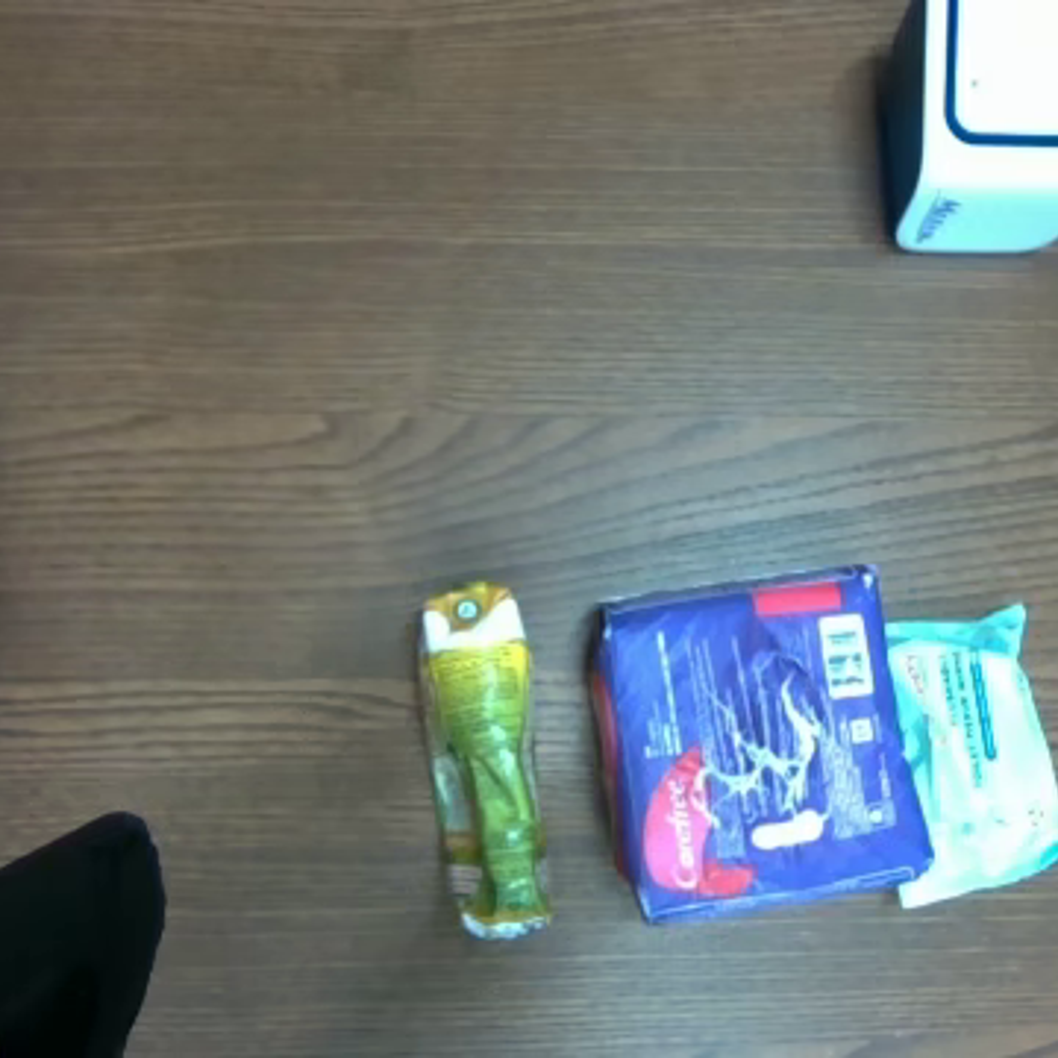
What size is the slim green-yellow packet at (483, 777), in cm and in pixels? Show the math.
Actual size ≈ 13.6 cm
Endpoints: (468, 586), (497, 938)
Size in pixels = √((497 − 468)² + (938 − 586)²) = 353 px
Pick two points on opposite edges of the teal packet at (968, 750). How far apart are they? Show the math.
Actual size ≈ 11.4 cm
Endpoints: (950, 624), (988, 886)
Size in pixels = √((988 − 950)² + (886 − 624)²) = 265 px
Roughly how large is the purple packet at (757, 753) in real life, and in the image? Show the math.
Actual size ≈ 12.5 cm
Endpoints: (729, 586), (782, 899)
Size in pixels = √((782 − 729)² + (899 − 586)²) = 317 px
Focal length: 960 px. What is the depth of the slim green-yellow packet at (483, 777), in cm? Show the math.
Distance from the camera = focal length × actual size ÷ size in pixels = 960 × 13.6 ÷ 353 = 37.0 cm
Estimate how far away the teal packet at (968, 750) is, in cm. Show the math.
Distance from the camera = focal length × actual size ÷ size in pixels = 960 × 11.4 ÷ 265 = 41.3 cm
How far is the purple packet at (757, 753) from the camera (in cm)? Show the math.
Distance from the camera = focal length × actual size ÷ size in pixels = 960 × 12.5 ÷ 317 = 37.9 cm
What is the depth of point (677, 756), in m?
0.376
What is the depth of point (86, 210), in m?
0.455
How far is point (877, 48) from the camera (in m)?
0.515
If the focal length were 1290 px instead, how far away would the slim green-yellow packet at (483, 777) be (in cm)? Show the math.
Distance from the camera = focal length × actual size ÷ size in pixels = 1290 × 13.6 ÷ 353 = 49.7 cm
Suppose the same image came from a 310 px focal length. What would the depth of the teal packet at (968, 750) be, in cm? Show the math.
Distance from the camera = focal length × actual size ÷ size in pixels = 310 × 11.4 ÷ 265 = 13.3 cm
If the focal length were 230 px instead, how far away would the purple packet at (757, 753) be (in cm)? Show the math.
Distance from the camera = focal length × actual size ÷ size in pixels = 230 × 12.5 ÷ 317 = 9.1 cm
